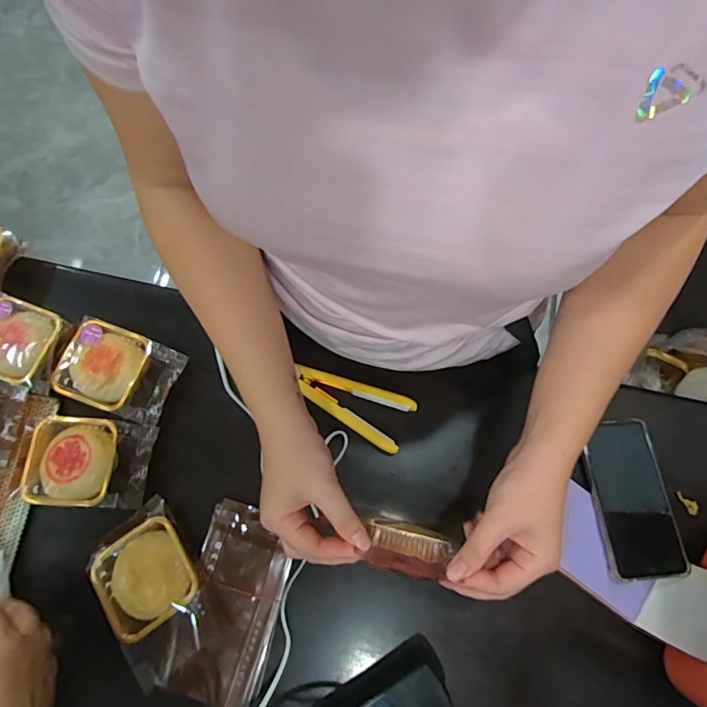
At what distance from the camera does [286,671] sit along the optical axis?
44.6cm

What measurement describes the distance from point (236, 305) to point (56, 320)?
0.287 metres

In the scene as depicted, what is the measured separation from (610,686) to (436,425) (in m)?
0.328

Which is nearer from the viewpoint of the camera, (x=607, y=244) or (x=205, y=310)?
(x=607, y=244)

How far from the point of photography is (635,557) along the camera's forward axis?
1.668ft

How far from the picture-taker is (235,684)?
1.430 feet

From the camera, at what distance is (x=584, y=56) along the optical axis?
0.162m

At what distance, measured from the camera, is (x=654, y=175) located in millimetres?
189

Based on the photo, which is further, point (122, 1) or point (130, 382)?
point (130, 382)

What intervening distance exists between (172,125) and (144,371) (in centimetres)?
34.7

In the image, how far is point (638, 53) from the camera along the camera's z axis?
158mm

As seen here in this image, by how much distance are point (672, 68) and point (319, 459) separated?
0.991 feet

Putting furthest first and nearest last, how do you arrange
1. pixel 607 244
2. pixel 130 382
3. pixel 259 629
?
pixel 130 382, pixel 259 629, pixel 607 244

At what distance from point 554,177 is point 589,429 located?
229mm

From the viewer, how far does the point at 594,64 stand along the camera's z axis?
6.42 inches

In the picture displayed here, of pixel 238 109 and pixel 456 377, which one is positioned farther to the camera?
pixel 456 377

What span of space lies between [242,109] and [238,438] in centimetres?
37.6

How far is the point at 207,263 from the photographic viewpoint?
35.8cm

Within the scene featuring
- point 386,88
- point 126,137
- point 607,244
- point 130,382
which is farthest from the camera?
point 130,382

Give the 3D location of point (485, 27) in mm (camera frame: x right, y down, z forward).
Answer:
(48, -119, 165)

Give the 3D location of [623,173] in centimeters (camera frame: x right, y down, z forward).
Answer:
(11.2, -7.5, 18.7)

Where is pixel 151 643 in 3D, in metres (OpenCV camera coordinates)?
(-0.188, 0.270, 0.422)

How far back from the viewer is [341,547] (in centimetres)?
35.2
